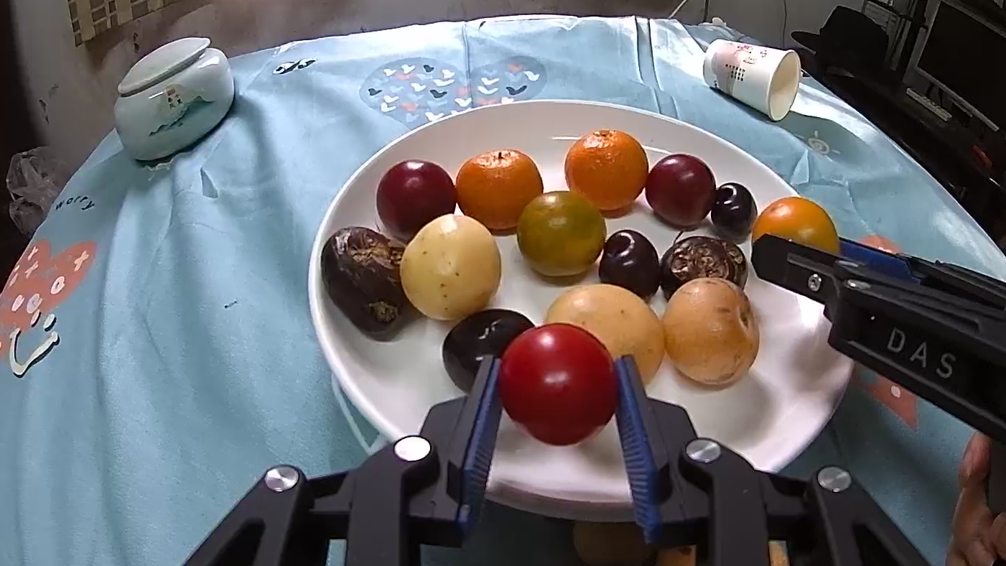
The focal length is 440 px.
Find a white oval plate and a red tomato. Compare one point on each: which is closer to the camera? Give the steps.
White oval plate: pixel (772, 412), depth ≈ 15.4 cm
Red tomato: pixel (557, 373), depth ≈ 10.5 cm
Comparison: 10.5 < 15.4
Closer: red tomato
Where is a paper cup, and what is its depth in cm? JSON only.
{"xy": [753, 75], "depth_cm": 35.3}
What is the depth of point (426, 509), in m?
0.066
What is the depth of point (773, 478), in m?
0.074
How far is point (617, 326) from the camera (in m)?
0.148
